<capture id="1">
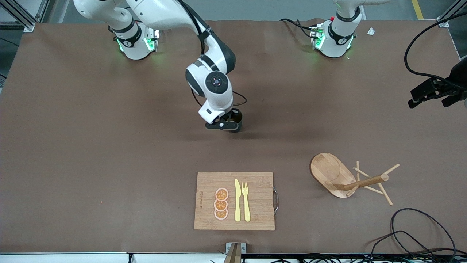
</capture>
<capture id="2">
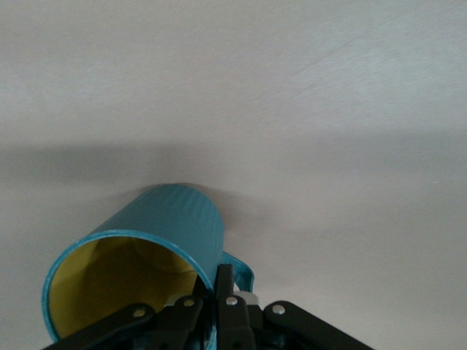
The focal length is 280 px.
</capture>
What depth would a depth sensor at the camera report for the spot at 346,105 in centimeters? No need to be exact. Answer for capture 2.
21

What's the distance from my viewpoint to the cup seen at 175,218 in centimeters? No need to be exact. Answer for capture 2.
15

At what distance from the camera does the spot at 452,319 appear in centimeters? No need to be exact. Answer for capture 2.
25

